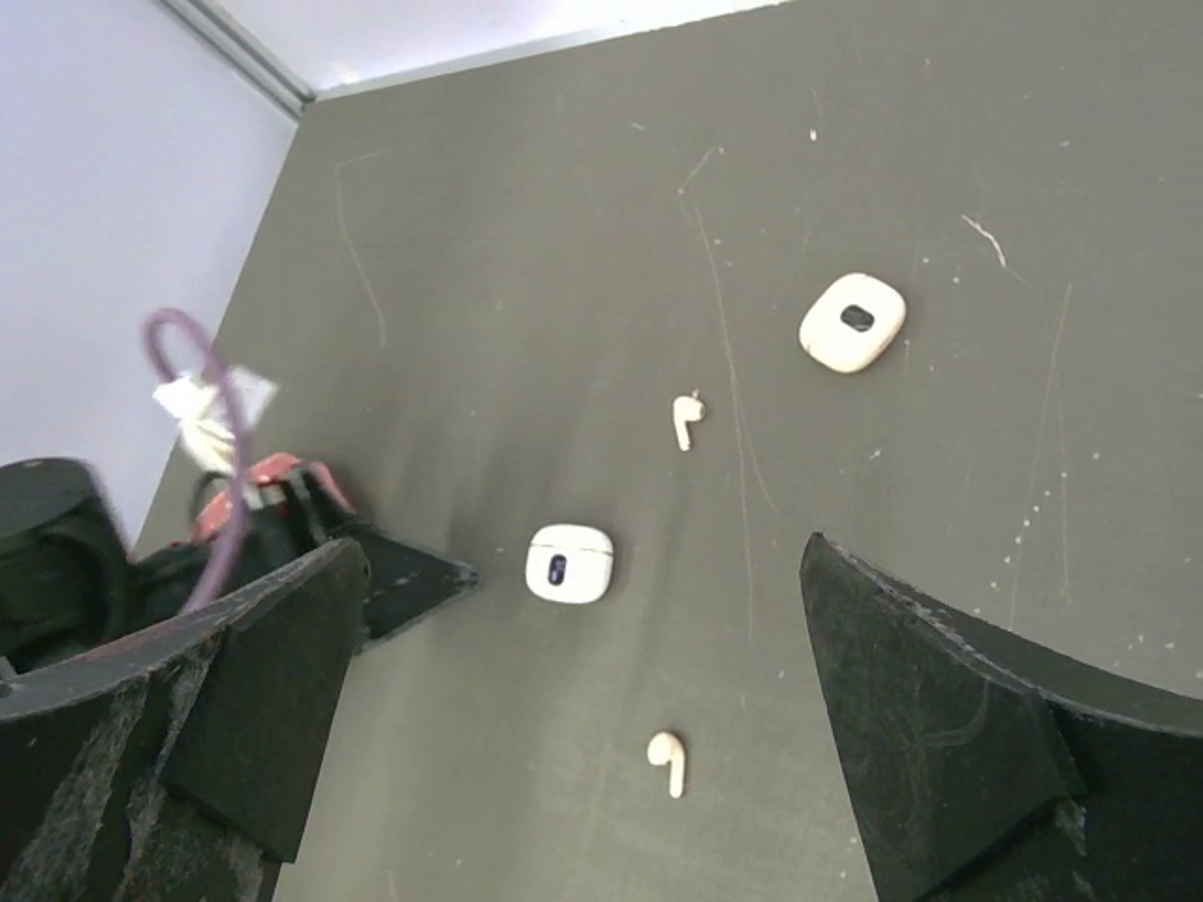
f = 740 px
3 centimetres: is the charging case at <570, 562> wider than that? Yes
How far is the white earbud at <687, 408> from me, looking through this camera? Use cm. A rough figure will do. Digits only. 44
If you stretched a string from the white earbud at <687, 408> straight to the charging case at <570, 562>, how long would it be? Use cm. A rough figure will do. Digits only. 11
